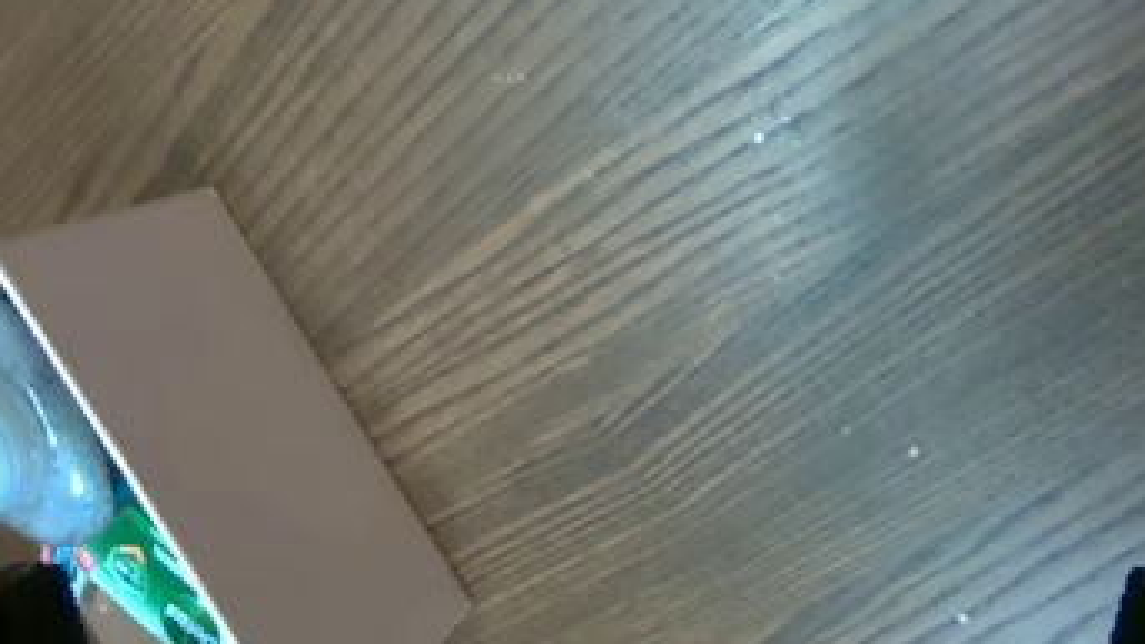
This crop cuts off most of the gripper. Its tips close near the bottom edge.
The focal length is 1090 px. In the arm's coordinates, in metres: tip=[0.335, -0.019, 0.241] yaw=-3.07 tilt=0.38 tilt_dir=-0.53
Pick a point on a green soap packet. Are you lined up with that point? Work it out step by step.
Green soap packet: pixel (125, 558)
Going straight down, the gripper lands at: (844, 179)
Error right in the image ≈ -0.265 m
Error up in the image ≈ -0.162 m
Image right, in the arm's axes = (cos(yaw), sin(yaw)) = (cos(-3.07), sin(-3.07)) = (-0.997, -0.072)
Image up, in the arm's axes = (-sin(yaw), cos(yaw)) = (0.072, -0.997)
Move = error right * image right + error up * image up = -0.265 * (-0.997, -0.072) + (-0.162) * (0.072, -0.997) = (0.253, 0.181) m
Target = tip + move = (0.335, -0.019) + (0.253, 0.181) = (0.588, 0.162) m
Length of the move = sqrt(0.253^2 + 0.181^2) = 0.311 m
Lined up (within 0.02 m)? 0.311 >= 0.02, so no
